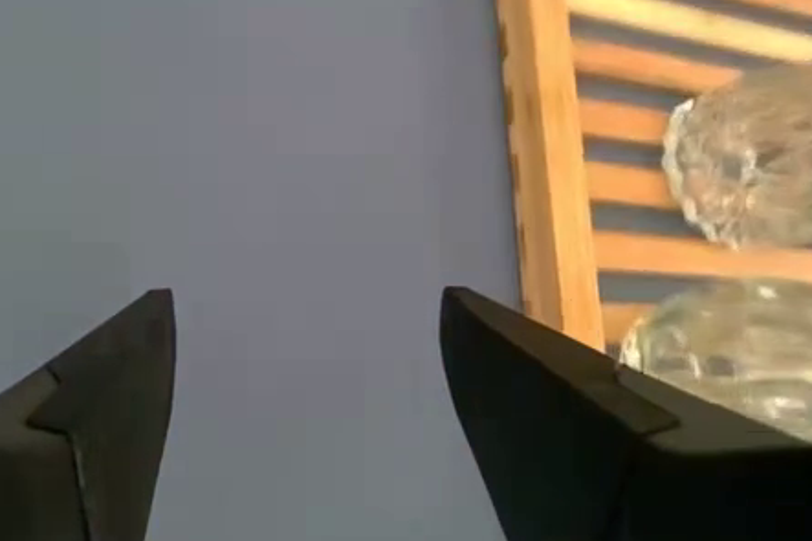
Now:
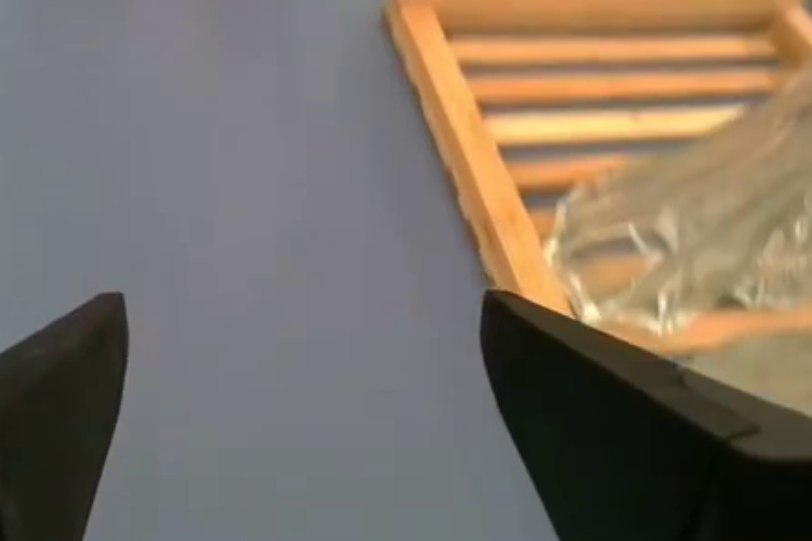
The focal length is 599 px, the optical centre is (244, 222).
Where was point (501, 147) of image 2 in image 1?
[566, 11]
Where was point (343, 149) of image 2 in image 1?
out of view
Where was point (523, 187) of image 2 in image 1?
[576, 64]
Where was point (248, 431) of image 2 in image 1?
[237, 256]
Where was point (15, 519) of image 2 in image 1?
on the gripper
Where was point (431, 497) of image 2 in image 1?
[404, 357]
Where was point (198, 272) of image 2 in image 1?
[213, 66]
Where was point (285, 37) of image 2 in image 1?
out of view
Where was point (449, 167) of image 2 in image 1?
[510, 19]
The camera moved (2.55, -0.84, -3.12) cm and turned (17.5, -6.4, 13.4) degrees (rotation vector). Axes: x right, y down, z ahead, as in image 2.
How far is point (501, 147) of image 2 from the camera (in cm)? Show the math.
In image 1: (566, 11)
Lens distortion: small
Without the rotation = (566, 11) rotated by (-17.5, 6.4, -13.4) degrees = (591, 120)
Shift in x = 591 - 501 = 90 px
Pixels from centre = 591 - 244 = 347 px
Depth = (focal length · move right - pixels from centre · move ahead) / shift = (599 · 2.55 - 347 · (-3.12)) / 90 = (1527.45 - (-1082.64)) / 90 = 2610.09 / 90 = 29.0 cm
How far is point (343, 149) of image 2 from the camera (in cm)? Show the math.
In image 1: out of view, so can't triangulate
Depth ≈ 27.4 cm
